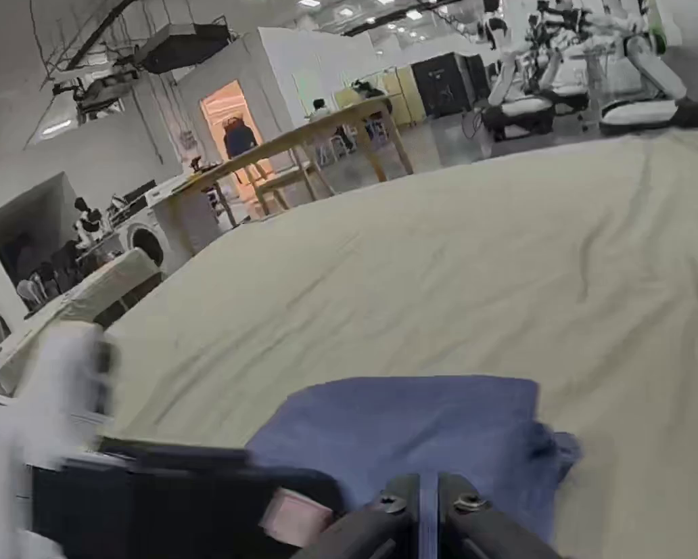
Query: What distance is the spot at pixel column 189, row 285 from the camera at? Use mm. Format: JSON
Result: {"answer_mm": 1028}
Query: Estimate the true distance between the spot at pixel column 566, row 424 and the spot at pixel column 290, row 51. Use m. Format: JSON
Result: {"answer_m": 8.281}
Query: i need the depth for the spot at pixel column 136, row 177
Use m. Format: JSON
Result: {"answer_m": 7.102}
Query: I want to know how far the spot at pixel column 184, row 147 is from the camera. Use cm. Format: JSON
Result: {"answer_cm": 750.7}
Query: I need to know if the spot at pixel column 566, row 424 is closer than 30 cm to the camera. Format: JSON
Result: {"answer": true}
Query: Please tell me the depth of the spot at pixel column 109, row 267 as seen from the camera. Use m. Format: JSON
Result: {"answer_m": 1.997}
